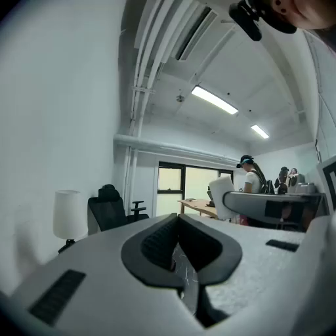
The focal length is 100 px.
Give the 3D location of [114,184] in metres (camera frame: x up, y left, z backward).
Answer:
(-0.398, 1.264, -2.233)

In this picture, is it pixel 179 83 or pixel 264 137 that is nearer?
pixel 179 83

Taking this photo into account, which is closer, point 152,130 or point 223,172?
point 152,130

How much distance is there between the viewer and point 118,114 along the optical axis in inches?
72.04

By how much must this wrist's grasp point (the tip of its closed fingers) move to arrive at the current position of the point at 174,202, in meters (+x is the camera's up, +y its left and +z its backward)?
(-1.017, -0.163, -2.853)

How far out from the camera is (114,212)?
1.276 m

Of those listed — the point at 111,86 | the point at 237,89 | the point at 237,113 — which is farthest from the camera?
the point at 237,113

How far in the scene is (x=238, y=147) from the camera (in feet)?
12.625

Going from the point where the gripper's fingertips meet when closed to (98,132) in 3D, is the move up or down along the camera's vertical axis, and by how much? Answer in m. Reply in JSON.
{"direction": "up", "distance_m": 0.508}

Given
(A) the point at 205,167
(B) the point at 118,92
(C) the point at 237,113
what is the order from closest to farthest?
(B) the point at 118,92 < (C) the point at 237,113 < (A) the point at 205,167

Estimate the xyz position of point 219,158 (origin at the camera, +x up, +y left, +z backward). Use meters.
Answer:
(0.334, -1.695, -2.945)

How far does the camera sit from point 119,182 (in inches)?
89.60

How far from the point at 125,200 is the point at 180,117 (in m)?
2.870

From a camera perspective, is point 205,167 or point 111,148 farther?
point 205,167

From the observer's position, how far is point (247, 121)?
260.4 cm

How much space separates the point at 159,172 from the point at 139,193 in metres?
0.832

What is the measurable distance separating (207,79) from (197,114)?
117.3 centimetres

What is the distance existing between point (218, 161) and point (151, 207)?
2736 millimetres

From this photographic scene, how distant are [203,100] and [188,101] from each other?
41.2 centimetres

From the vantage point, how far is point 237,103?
2.190 meters

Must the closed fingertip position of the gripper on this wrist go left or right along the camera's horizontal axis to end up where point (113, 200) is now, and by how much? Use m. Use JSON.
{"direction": "left", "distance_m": 0.824}

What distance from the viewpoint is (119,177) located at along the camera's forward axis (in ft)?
7.503

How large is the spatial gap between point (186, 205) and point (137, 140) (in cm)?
179.1

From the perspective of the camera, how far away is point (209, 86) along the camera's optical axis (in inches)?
72.22

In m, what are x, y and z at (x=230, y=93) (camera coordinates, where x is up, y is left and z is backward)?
(1.991, -1.610, -1.958)

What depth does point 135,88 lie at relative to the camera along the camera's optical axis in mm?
1407

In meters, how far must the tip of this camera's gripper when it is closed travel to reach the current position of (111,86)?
1.689
